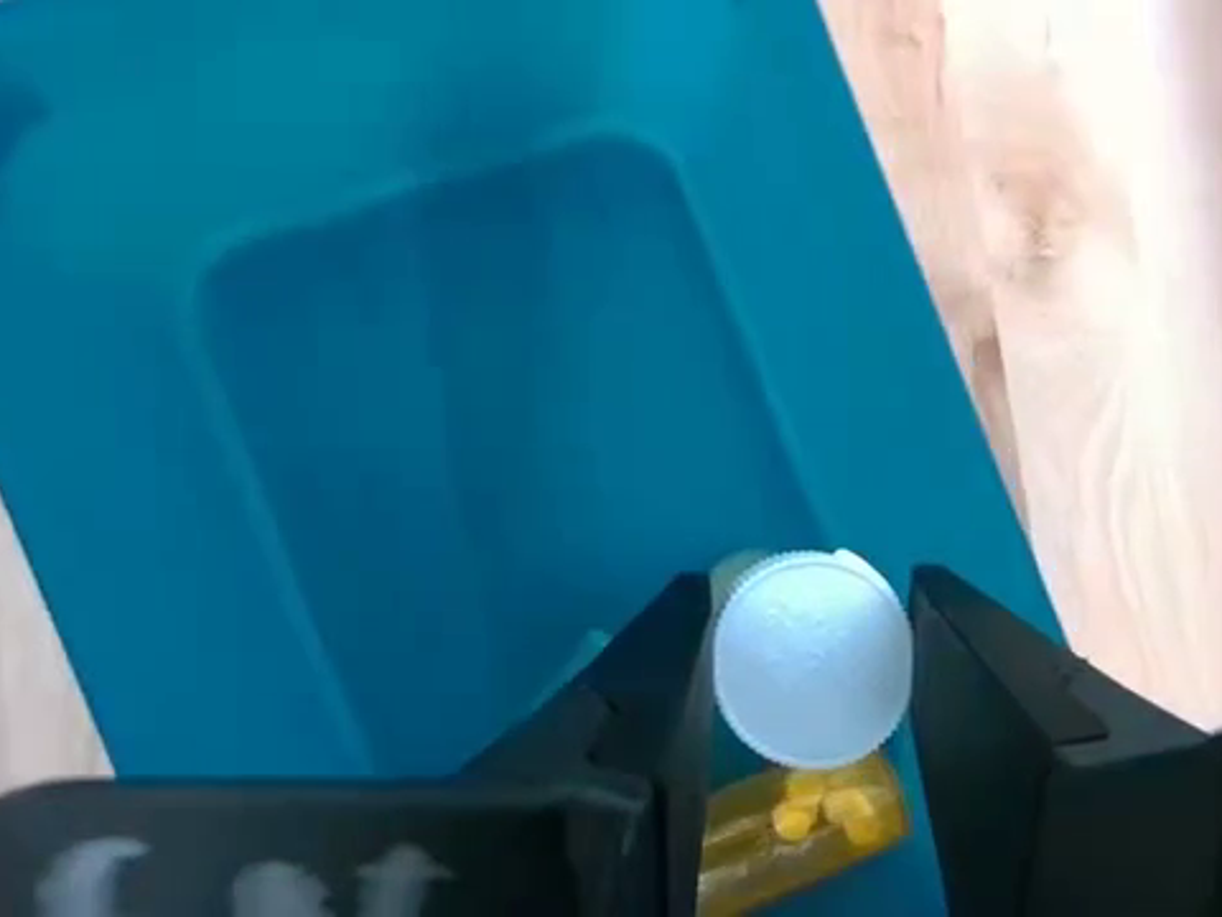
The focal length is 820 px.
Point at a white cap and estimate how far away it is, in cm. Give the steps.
Location: (813, 632)
Edge pixels: (813, 554), (813, 767)
Span in pixels = 767 - 554 = 213 px
Physical span: about 2.7 cm
Depth = focal length * physical span / span in pixels = 820 * 2.7 / 213 = 10.4 cm
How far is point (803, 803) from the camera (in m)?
0.17
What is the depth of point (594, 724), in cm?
6.6
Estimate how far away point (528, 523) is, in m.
0.18
